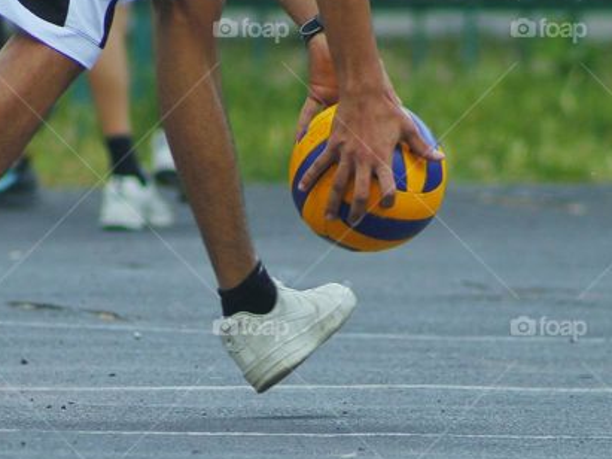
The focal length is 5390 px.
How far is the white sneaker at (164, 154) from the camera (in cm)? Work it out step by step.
Opposite edges: (157, 128), (169, 187)
Physical span across the view ≈ 21.9 cm
Apparent span = √((169 − 157)² + (187 − 128)²) = 60 px
Distance from the camera = focal length × physical span / apparent span = 5390 × 21.9 / 60 = 1967.3 cm
